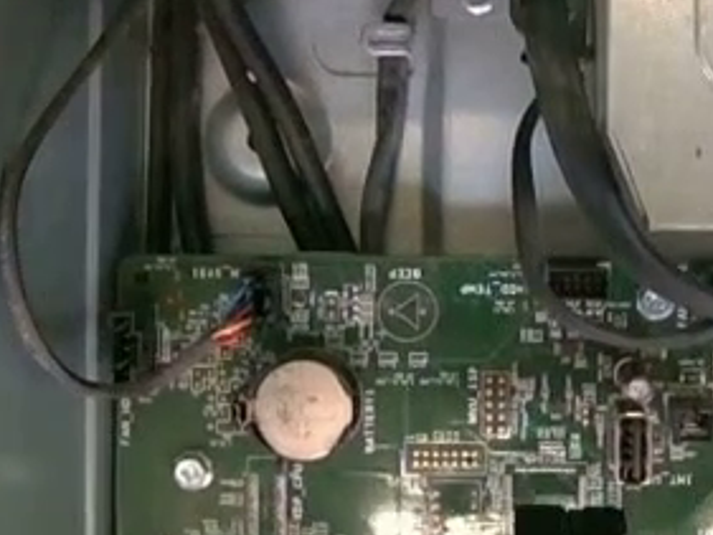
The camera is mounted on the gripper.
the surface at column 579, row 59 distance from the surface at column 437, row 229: 8.9 cm
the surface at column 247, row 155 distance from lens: 22.7 cm
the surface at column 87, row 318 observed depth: 21.0 cm
